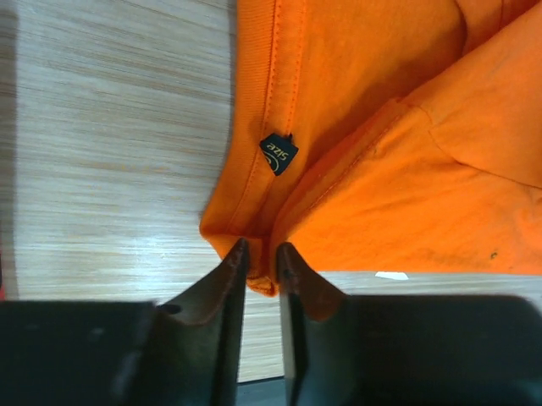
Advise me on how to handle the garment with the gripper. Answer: Pinch the fabric gently at its edge and lift it slowly so that it doesn't snag or stretch.
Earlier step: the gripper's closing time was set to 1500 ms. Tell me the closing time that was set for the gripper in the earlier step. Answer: The gripper's closing time was set to 1500 ms.
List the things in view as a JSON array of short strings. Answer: ["orange garment", "small black tag", "light wood-grain surface", "black gripper"]
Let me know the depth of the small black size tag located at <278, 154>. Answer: The depth is 5.3 inches.
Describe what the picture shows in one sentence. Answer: A black two-fingered gripper is at the edge of a piece of orange clothing lying on a pale wood-grain surface.
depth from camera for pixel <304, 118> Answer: About 5.2 inches from the camera.
